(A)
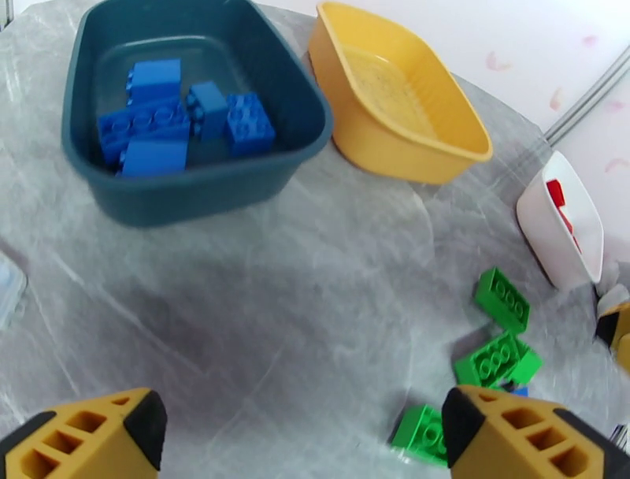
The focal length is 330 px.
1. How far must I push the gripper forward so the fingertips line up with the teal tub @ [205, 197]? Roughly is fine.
roughly 4 inches
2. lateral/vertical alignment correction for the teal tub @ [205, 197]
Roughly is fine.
2 inches to the left and 1 inch up
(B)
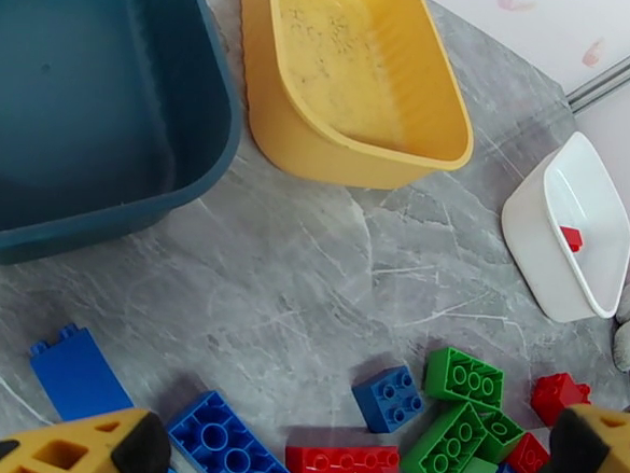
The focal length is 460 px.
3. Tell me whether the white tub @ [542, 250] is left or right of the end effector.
right
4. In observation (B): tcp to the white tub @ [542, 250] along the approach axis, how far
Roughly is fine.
roughly 11 inches
